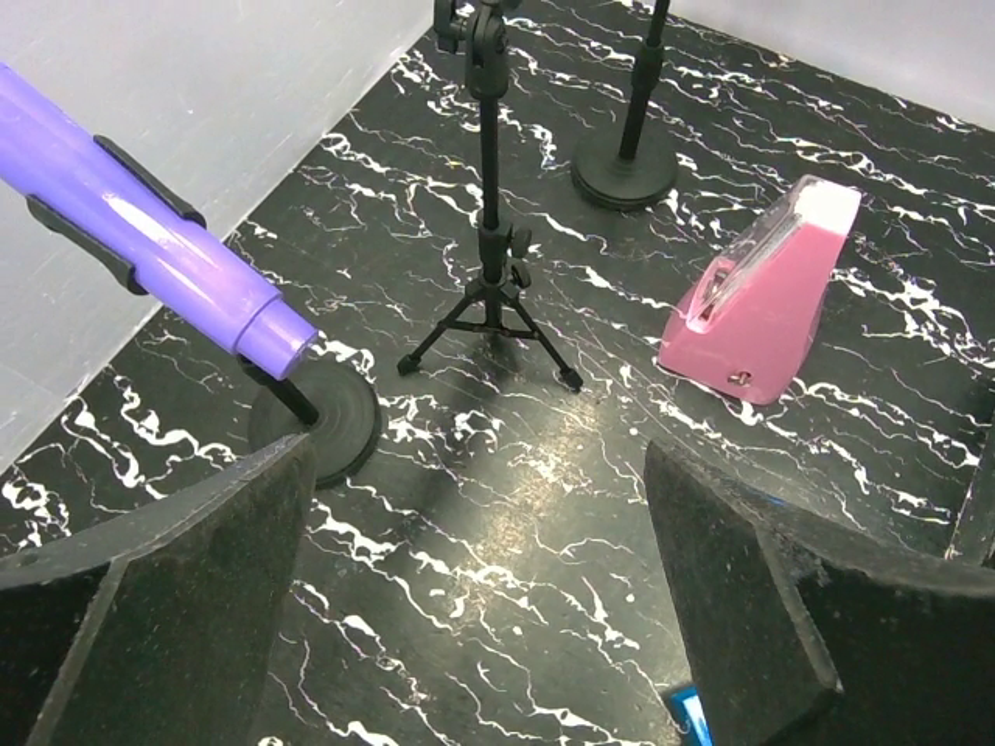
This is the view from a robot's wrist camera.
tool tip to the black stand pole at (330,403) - 39.9 centimetres.
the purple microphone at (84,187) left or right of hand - Left.
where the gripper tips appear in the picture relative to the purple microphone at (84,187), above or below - Below.
